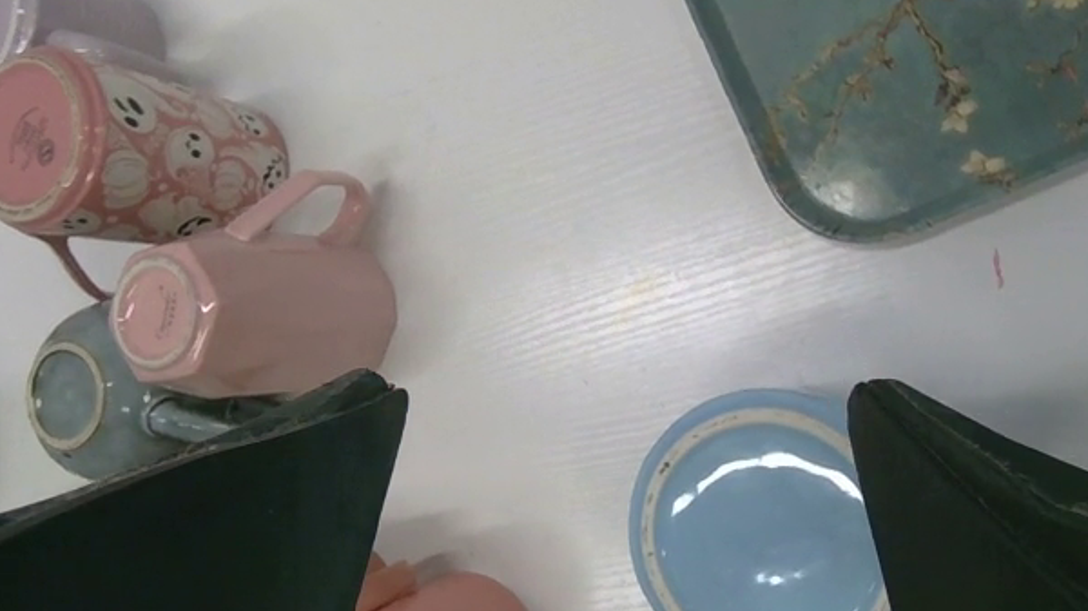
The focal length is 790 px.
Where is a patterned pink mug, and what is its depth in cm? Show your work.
Pixel: (115, 155)
Endpoints: (43, 238), (175, 83)
Apparent size = sqrt((175 - 43)**2 + (238 - 83)**2) = 204 px
True size ~ 9.5 cm
Depth = focal length * true size / apparent size = 790 * 9.5 / 204 = 36.8 cm
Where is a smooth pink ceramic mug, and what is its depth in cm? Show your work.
Pixel: (254, 309)
Endpoints: (118, 343), (375, 257)
Apparent size = sqrt((375 - 118)**2 + (343 - 257)**2) = 271 px
True size ~ 12.3 cm
Depth = focal length * true size / apparent size = 790 * 12.3 / 271 = 35.9 cm
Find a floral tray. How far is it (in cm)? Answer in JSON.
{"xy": [971, 19], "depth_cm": 32.7}
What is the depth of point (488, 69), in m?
0.406
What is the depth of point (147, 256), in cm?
33.0
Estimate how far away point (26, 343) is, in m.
0.511
